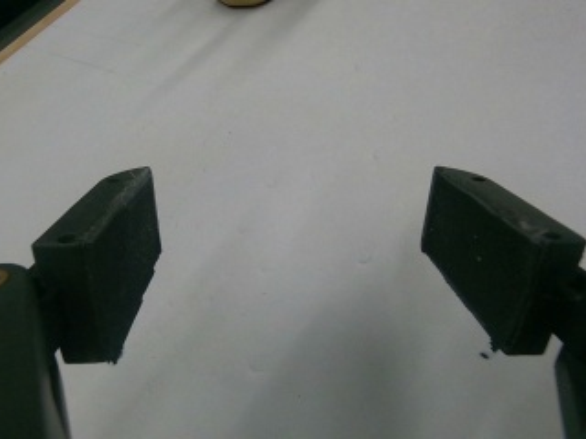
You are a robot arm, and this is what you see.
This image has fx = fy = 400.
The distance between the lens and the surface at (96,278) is 74mm.
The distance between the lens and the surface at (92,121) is 242mm.
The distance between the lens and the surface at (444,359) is 116mm.
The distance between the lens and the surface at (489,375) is 111mm.
